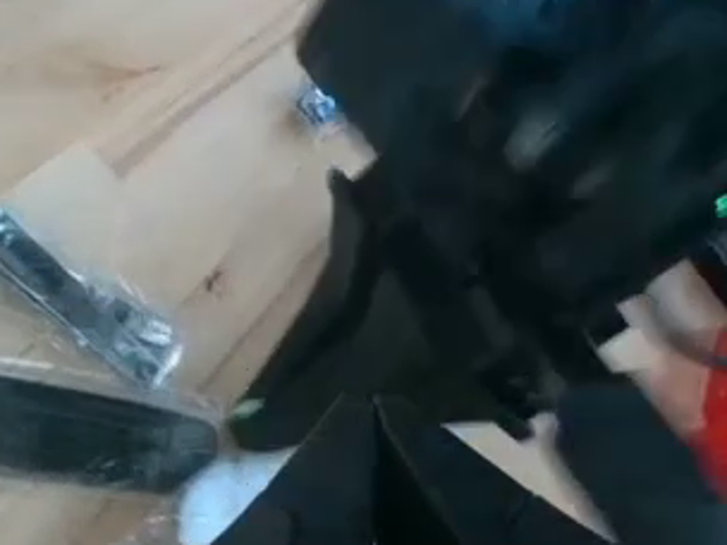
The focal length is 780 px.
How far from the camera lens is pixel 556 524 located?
6.8 cm

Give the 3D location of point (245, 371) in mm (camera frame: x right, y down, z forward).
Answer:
(-46, 38, 294)

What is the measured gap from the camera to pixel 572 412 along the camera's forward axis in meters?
0.14

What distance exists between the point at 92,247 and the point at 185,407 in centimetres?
6.6

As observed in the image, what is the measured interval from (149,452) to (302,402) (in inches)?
3.18

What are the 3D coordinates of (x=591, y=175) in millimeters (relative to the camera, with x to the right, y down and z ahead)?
(47, -20, 166)

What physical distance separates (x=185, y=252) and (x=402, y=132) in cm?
17.7

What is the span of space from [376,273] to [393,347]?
19 mm

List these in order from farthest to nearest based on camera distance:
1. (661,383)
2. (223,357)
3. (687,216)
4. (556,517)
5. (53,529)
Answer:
1. (661,383)
2. (223,357)
3. (53,529)
4. (687,216)
5. (556,517)

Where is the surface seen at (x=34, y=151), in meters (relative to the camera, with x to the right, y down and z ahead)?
(-0.117, -0.043, 0.269)

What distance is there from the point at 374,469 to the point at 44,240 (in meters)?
0.21

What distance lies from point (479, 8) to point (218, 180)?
0.20m

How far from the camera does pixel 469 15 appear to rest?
131 mm

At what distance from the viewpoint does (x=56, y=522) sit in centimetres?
23.0

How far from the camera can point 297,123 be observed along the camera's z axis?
362 mm

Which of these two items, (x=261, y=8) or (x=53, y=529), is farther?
(x=261, y=8)

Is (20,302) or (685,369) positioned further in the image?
(685,369)

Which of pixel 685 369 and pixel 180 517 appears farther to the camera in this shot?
pixel 685 369

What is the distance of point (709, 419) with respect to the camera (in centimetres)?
49.2

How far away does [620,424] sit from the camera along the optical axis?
0.14 metres

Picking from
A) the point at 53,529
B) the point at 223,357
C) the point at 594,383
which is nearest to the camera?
the point at 594,383

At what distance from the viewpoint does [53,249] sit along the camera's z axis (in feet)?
0.86

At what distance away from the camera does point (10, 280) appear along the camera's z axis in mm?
247
